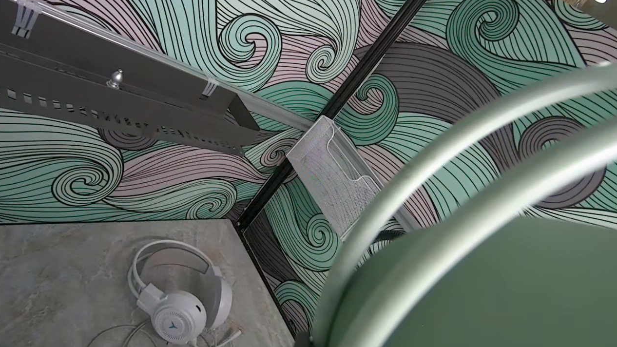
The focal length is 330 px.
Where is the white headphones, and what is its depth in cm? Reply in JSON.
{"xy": [180, 312], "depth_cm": 60.0}
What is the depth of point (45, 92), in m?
0.36
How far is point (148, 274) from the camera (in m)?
0.71
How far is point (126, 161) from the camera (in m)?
0.69
